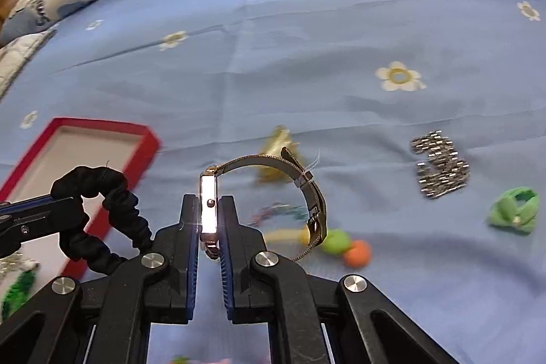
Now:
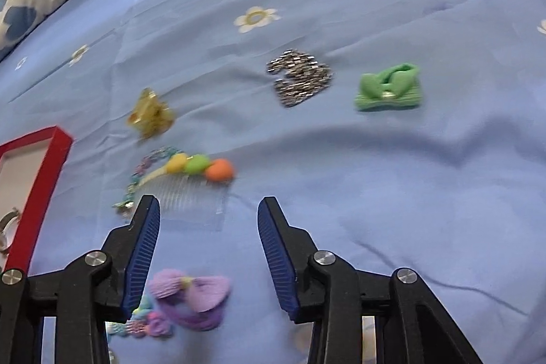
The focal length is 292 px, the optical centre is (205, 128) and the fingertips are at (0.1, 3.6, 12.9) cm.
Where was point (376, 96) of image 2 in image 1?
[508, 218]
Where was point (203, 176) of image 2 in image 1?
[340, 257]
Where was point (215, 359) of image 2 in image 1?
out of view
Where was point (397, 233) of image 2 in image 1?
[486, 346]
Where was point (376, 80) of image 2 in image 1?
[513, 203]
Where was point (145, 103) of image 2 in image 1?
[276, 142]
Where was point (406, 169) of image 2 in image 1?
[509, 293]
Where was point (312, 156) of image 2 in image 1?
[443, 262]
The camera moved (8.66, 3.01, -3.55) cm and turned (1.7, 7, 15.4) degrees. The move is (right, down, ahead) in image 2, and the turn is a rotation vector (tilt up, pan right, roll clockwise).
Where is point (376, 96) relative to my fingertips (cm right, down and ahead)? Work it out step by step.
Same point in image 1: (508, 218)
Lens distortion: too large to triangulate
Estimated depth ~ 16.3 cm
Right of the camera ~ 11.0 cm
Down from the camera ~ -2.1 cm
From the fingertips = (right, down, depth) - fingertips = (11.0, -2.1, 16.3) - (0.1, 3.6, 12.9) = (10.9, -5.7, 3.4) cm
If I closed now, would that point be between the fingertips? no
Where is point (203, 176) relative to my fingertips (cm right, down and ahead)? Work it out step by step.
Same point in image 1: (340, 257)
Lens distortion: too large to triangulate
Estimated depth ~ 20.2 cm
Right of the camera = (x - centre x) * depth / focal length = (203 - 205) * 20.2 / 292 = -0.1 cm
Down from the camera = (y - centre y) * depth / focal length = (176 - 128) * 20.2 / 292 = 3.3 cm
From the fingertips = (right, down, depth) - fingertips = (-0.1, 3.3, 20.2) - (0.1, 3.6, 12.9) = (-0.2, -0.3, 7.3) cm
If I closed now, would that point be between the fingertips? no
